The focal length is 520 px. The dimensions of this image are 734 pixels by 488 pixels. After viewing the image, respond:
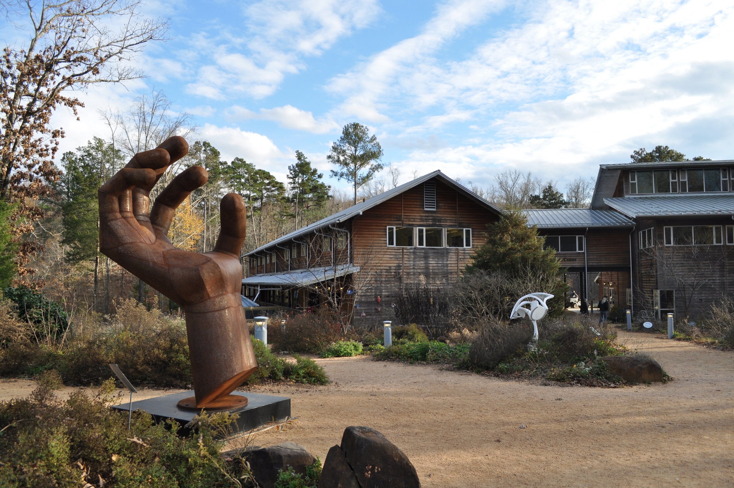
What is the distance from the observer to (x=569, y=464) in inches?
209

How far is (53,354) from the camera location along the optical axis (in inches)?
432

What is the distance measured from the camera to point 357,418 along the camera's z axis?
733 cm

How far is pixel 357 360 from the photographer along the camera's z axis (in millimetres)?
13812

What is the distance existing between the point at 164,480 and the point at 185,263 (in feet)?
9.06

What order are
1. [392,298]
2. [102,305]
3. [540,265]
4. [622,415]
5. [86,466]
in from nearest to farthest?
[86,466]
[622,415]
[540,265]
[392,298]
[102,305]

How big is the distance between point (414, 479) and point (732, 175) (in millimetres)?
32845

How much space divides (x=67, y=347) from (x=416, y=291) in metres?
11.7

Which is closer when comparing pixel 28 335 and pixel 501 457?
pixel 501 457

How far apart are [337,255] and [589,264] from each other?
48.9 feet

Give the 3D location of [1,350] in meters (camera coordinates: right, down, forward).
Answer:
(-7.78, 2.26, 10.98)

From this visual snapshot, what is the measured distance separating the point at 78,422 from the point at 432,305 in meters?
15.7

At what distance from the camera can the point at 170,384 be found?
948 centimetres

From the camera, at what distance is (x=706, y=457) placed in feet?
18.1

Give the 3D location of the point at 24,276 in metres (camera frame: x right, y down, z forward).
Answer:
(-12.73, 1.20, 19.17)

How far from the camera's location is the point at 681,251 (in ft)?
81.9

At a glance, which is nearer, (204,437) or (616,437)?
(204,437)

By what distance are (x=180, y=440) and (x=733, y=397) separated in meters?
8.76

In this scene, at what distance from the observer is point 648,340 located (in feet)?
58.0

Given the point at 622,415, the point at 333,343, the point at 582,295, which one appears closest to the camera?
the point at 622,415

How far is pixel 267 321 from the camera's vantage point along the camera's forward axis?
17.8 m

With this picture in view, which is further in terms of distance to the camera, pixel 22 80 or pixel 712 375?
pixel 22 80

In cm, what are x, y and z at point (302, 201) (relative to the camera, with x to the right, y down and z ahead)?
(-624, -415, 4994)
